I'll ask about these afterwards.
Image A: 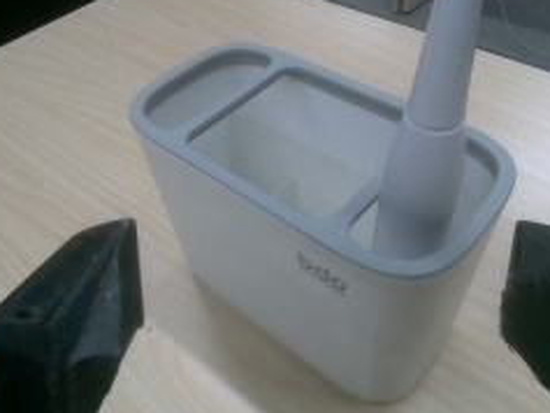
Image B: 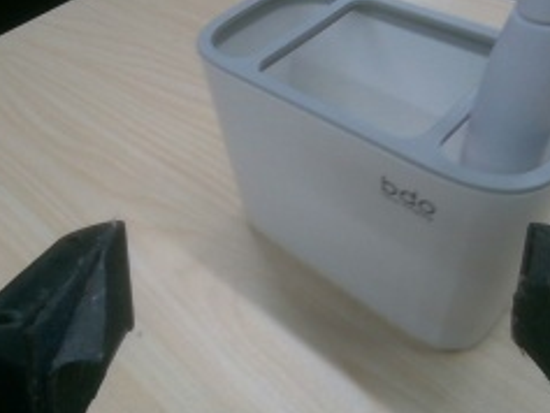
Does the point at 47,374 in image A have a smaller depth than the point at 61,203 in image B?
yes

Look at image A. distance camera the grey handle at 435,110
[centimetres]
13.0 cm

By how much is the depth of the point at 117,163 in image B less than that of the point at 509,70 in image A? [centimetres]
7.3 cm

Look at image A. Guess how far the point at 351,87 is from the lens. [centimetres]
21.4 cm

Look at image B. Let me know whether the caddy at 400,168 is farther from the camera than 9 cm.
yes

